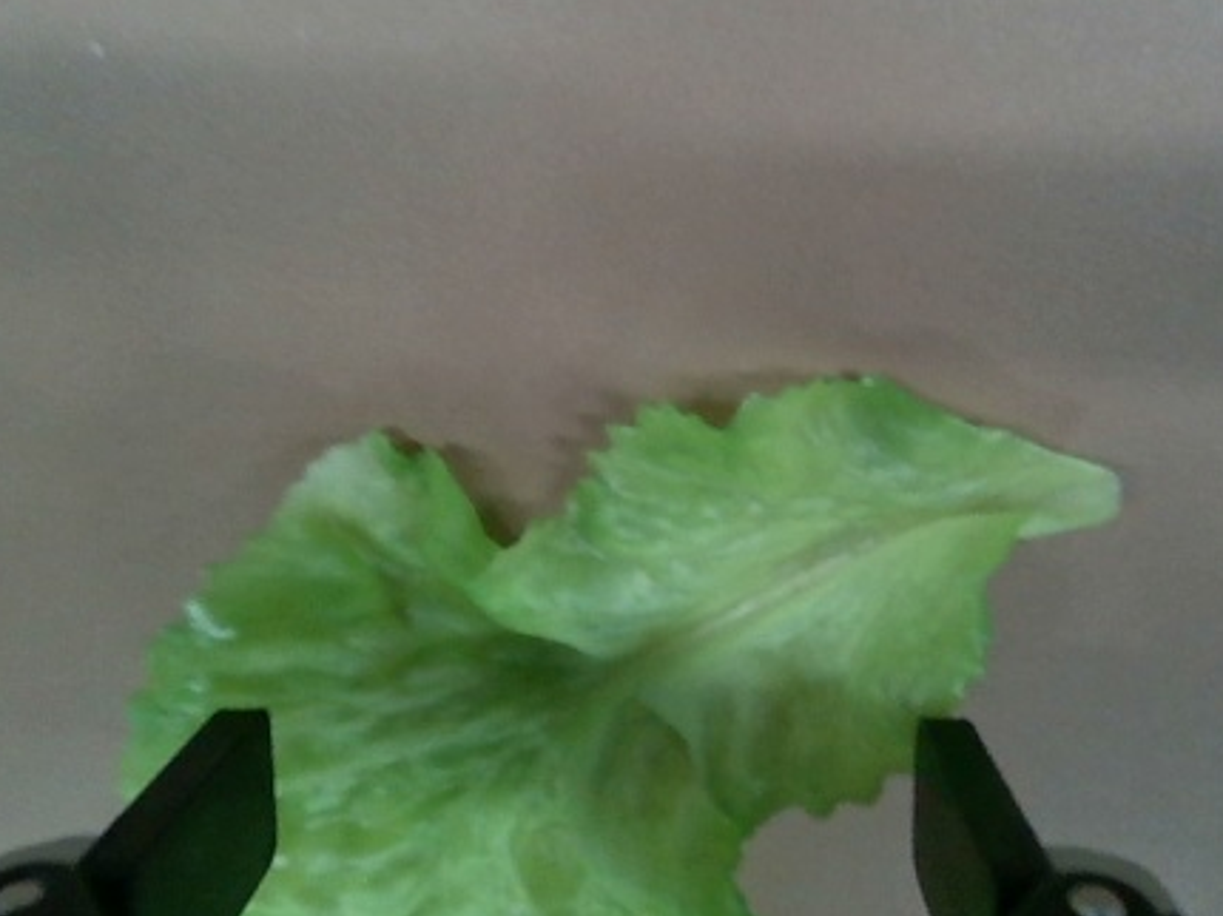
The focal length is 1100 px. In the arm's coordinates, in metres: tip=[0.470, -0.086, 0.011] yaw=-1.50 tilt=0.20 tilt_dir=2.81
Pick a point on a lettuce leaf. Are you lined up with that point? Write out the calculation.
Lettuce leaf: pixel (538, 735)
Going straight down, the gripper lands at: (602, 741)
Gap right in the picture ≈ -0.011 m
Gap up in the picture ≈ -0.005 m
Picture right, in the arm's axes = (cos(yaw), sin(yaw)) = (cos(-1.50), sin(-1.50)) = (0.071, -0.997)
Picture up, in the arm's axes = (-sin(yaw), cos(yaw)) = (0.997, 0.071)
Move = gap right × picture right + gap up × picture up = -0.011 × (0.071, -0.997) + (-0.005) × (0.997, 0.071) = (-0.006, 0.011) m
Target = tip + move = (0.470, -0.086) + (-0.006, 0.011) = (0.464, -0.075) m
Length of the move = √((-0.006)² + 0.011²) = 0.013 m
Lined up (within 0.02 m)? 0.013 < 0.02, so yes
